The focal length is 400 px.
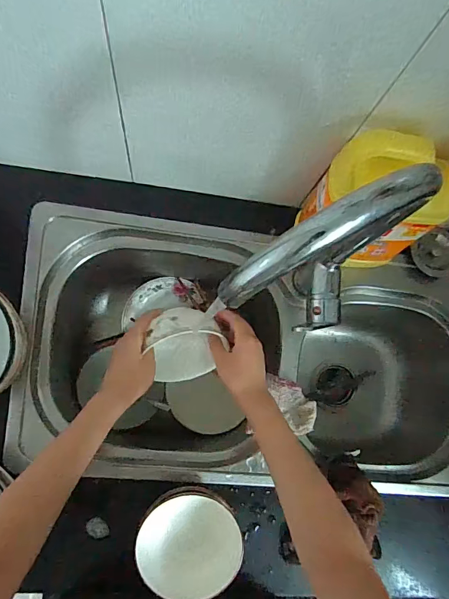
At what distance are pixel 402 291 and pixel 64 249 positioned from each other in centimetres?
53.2

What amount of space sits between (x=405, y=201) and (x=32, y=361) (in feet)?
1.621

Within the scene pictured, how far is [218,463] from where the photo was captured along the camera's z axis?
0.557 m

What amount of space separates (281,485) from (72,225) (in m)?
0.454

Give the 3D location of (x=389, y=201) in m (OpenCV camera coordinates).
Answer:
(0.107, -0.060, 0.271)

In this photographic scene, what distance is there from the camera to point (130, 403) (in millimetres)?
472

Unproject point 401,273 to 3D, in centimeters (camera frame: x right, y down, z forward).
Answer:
(28.8, -3.6, 66.0)

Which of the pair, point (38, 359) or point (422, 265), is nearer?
point (38, 359)

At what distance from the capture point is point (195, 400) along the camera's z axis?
0.683 metres

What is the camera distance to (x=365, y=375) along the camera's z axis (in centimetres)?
78.1

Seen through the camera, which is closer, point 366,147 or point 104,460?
point 366,147

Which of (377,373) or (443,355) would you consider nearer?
(443,355)

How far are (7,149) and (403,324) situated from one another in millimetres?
695

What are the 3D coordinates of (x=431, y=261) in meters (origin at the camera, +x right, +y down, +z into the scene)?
(0.330, -0.054, 0.651)

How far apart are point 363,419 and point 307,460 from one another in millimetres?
404

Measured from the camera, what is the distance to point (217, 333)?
51.2 cm

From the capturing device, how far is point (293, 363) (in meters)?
0.601

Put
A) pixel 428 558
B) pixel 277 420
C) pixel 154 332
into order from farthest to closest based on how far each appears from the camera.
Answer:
1. pixel 428 558
2. pixel 154 332
3. pixel 277 420

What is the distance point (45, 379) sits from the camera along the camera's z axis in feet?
1.804

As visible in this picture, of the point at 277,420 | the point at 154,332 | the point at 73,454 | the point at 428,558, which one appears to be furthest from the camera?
the point at 428,558

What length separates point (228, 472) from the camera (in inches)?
21.24

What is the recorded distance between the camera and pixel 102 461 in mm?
542

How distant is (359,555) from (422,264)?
0.468 metres
